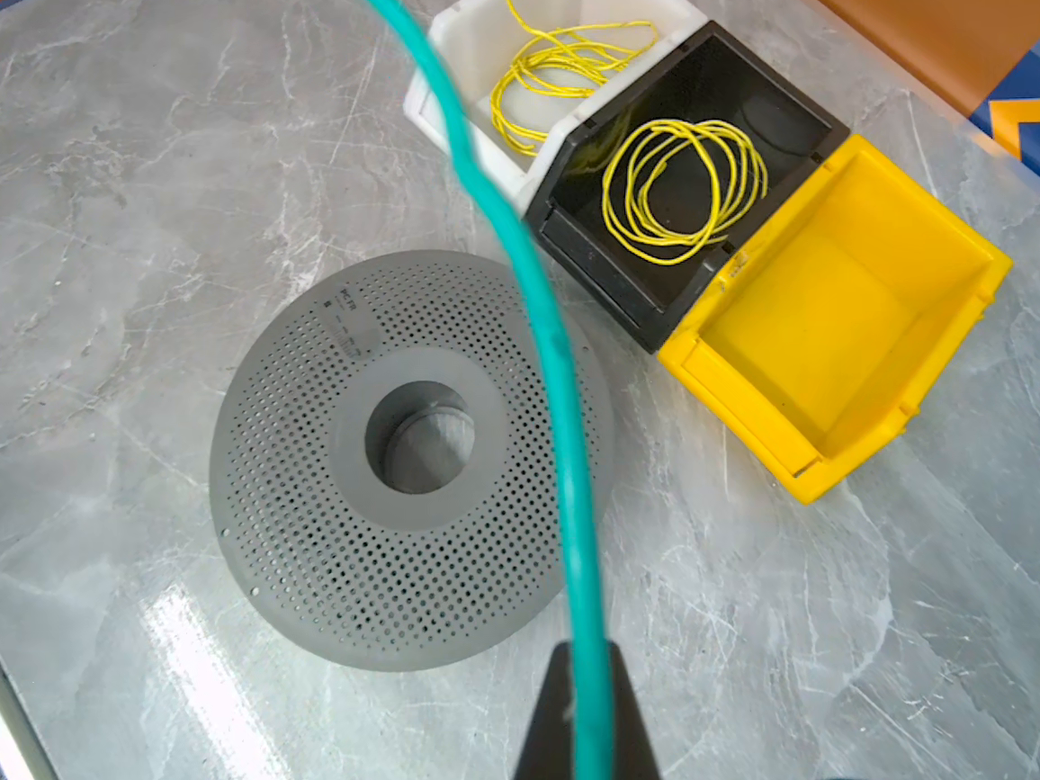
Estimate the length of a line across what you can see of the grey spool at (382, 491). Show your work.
Real size ≈ 19.3 cm
Edges: (356, 264), (404, 669)
Size in the image = sqrt((404 - 356)^2 + (669 - 264)^2) = 408 px
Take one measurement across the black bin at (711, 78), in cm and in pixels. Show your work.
Real size ≈ 18.4 cm
Edges: (579, 280), (768, 67)
Size in the image = sqrt((768 - 579)^2 + (280 - 67)^2) = 285 px
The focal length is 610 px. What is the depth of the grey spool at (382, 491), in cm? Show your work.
Depth = focal length * real size / size in the image = 610 * 19.3 / 408 = 28.9 cm
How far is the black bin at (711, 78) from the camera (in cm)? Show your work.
Depth = focal length * real size / size in the image = 610 * 18.4 / 285 = 39.4 cm
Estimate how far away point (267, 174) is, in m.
0.435
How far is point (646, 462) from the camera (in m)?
0.379
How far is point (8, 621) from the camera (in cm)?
32.3
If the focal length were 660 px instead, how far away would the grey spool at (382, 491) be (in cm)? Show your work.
Depth = focal length * real size / size in the image = 660 * 19.3 / 408 = 31.2 cm
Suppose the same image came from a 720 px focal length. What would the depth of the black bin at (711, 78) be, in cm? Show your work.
Depth = focal length * real size / size in the image = 720 * 18.4 / 285 = 46.5 cm
